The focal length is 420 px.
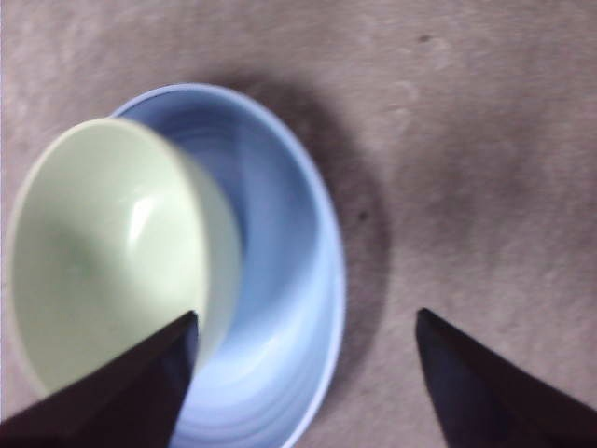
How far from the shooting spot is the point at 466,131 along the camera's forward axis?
171mm

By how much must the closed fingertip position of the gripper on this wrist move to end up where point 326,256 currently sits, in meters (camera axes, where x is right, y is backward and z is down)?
(0.008, -0.066, -0.015)

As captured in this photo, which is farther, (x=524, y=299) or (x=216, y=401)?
(x=216, y=401)

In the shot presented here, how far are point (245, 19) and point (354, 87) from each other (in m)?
0.077

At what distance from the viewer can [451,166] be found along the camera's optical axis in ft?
0.570

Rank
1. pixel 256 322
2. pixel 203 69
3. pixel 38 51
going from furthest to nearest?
1. pixel 38 51
2. pixel 203 69
3. pixel 256 322

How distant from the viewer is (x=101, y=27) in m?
0.278

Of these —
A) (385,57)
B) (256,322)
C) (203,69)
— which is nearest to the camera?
(385,57)

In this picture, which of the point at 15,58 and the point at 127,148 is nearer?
the point at 127,148

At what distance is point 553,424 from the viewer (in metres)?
0.068

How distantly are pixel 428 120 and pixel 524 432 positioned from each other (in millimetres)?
134

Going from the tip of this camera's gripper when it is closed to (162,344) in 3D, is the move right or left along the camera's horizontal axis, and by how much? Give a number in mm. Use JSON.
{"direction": "left", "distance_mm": 35}

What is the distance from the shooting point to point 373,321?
18.7 centimetres

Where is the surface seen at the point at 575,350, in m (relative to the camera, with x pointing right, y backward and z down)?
(0.097, -0.152, 0.046)

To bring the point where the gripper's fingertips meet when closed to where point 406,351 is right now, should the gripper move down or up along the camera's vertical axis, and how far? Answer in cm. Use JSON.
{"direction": "down", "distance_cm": 2.5}

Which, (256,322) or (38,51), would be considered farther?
(38,51)

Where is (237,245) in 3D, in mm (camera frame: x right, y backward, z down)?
(-34, -209, 11)

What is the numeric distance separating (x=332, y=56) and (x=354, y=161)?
2.04 inches

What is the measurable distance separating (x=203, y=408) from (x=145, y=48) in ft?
0.697

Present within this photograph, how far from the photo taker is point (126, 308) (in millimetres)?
245

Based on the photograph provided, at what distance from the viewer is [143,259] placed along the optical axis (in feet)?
0.812

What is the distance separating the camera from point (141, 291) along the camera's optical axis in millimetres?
246

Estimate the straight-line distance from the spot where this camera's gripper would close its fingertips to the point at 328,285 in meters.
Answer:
0.067

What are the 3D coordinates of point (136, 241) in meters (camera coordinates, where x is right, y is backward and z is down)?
(-0.100, -0.250, 0.011)

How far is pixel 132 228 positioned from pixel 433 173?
174 mm

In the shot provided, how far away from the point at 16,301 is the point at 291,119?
176 millimetres

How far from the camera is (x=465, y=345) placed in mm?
97
